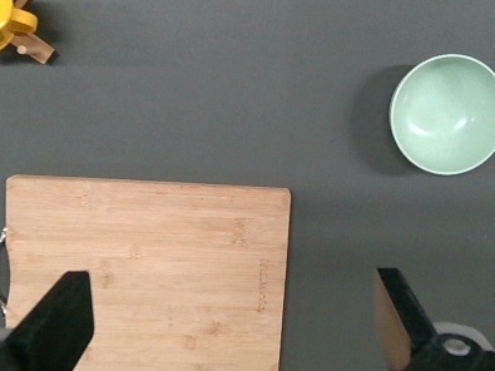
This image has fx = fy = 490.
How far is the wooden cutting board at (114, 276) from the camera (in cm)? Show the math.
Actual size ~ 32.6 cm
Endpoints: (10, 272), (283, 284)
Size in the image = sqrt((283 - 10)**2 + (284 - 272)**2) = 273 px
Distance = focal length * actual size / size in the image = 490 * 32.6 / 273 = 58.5 cm
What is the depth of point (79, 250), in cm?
57.4
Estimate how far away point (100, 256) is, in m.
0.58
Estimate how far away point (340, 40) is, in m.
0.58
